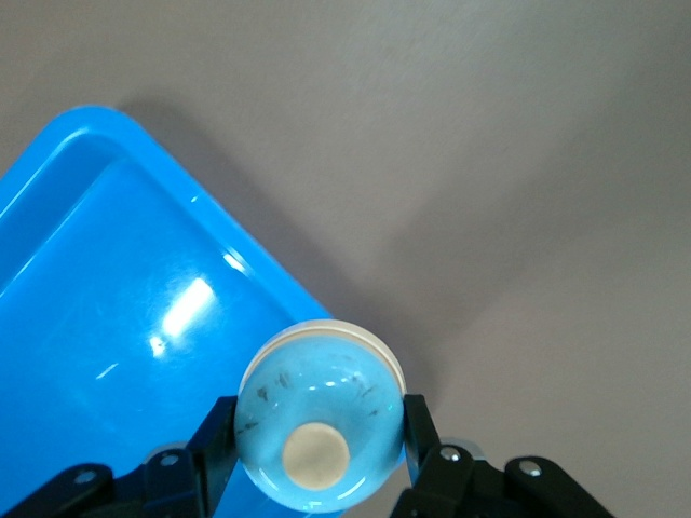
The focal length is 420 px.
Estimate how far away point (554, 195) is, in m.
0.24
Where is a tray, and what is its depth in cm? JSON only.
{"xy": [109, 281], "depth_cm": 25.4}
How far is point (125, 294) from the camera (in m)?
0.26
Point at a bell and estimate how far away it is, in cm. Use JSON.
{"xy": [324, 405], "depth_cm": 12.7}
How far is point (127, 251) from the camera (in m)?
0.25
